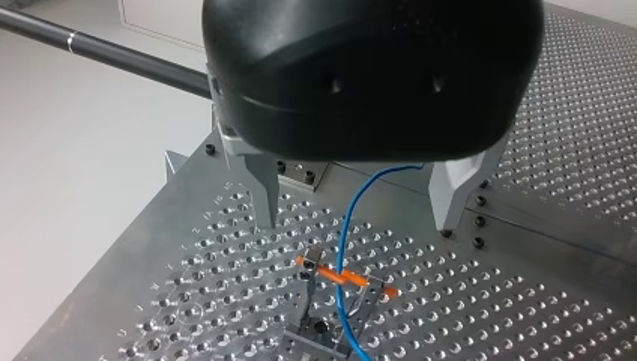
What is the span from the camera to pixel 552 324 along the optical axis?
0.38 m

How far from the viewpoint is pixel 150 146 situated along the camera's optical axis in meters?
1.53

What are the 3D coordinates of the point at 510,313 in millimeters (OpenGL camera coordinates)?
(153, -97, -376)

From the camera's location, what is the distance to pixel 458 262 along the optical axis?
0.41 meters

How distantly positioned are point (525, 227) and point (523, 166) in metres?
0.10

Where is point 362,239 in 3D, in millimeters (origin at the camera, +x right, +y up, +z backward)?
(35, -40, -406)

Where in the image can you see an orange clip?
[361, 279]

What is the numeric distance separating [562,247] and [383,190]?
0.18 m

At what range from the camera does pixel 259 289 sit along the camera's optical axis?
349 millimetres

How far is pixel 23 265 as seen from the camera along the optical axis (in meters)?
1.18

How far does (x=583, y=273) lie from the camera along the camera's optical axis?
424 mm

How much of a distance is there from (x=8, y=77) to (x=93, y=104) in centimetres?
36.2

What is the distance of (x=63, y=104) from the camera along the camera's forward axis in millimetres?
1621

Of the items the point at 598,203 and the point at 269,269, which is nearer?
the point at 269,269

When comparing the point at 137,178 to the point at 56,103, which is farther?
the point at 56,103

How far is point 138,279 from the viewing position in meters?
0.34

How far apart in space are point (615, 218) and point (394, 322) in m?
0.30

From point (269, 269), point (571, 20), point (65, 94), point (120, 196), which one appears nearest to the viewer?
point (269, 269)
